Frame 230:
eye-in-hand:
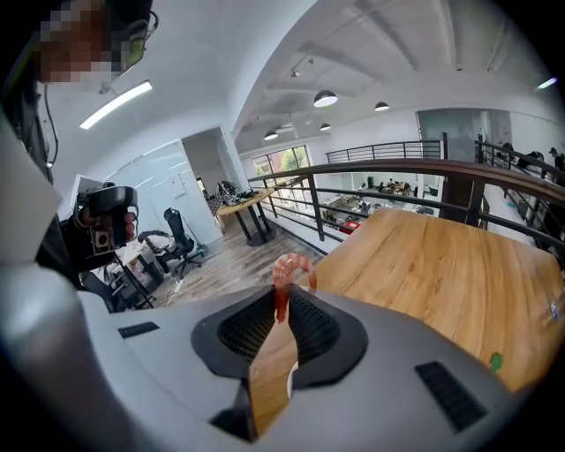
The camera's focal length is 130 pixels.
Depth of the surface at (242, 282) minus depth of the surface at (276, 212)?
Approximately -4.1 feet.

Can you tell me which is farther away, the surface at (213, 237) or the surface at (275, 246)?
The surface at (213, 237).

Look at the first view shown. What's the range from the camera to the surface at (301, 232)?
Approximately 6.1 feet.

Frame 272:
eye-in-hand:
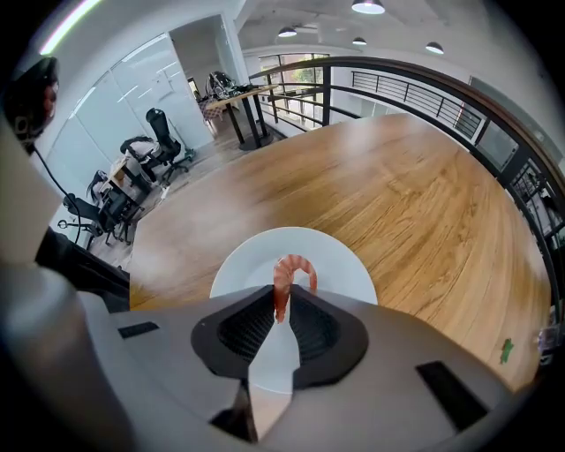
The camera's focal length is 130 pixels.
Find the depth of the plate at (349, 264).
Approximately 0.5 feet.

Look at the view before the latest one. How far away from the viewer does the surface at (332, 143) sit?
Approximately 18.8 feet.

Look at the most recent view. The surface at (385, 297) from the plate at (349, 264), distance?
Approximately 0.2 feet.

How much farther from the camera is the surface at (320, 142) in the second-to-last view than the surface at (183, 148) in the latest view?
13.5 feet.

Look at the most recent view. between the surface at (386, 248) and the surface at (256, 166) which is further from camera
The surface at (256, 166).

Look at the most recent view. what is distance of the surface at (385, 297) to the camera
Approximately 0.4 feet.

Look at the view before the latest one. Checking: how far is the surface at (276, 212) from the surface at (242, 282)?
Approximately 5.3 feet.

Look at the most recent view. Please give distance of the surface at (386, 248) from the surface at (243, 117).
Approximately 11.8 feet.

